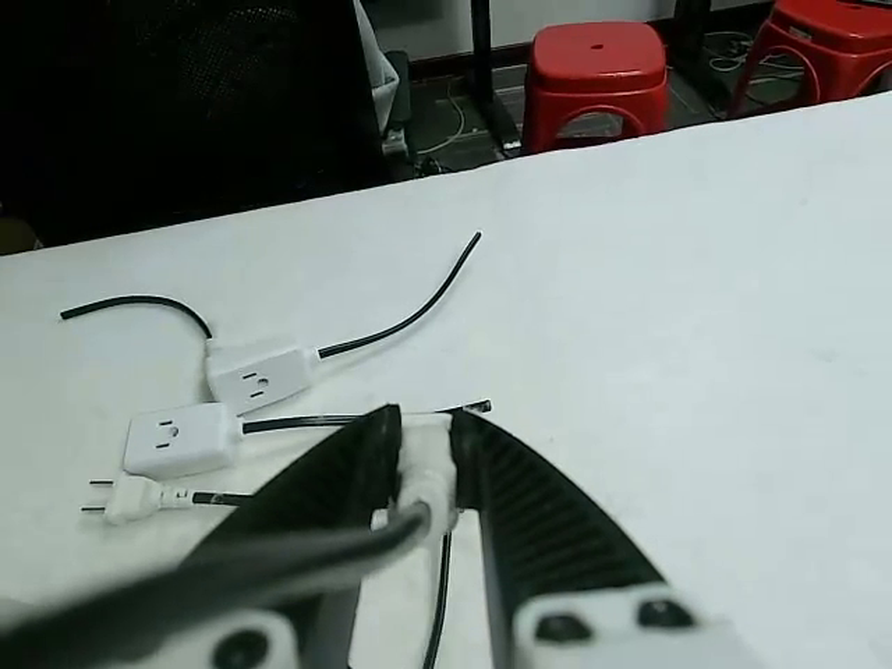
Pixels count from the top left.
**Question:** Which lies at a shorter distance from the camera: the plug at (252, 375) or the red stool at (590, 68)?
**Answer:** The plug

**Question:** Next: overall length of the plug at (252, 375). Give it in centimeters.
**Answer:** ~5.3 centimeters

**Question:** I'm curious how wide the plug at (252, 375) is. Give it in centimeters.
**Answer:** ~3.5 centimeters

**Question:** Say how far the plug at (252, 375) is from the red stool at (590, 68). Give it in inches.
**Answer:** ~44.5 inches

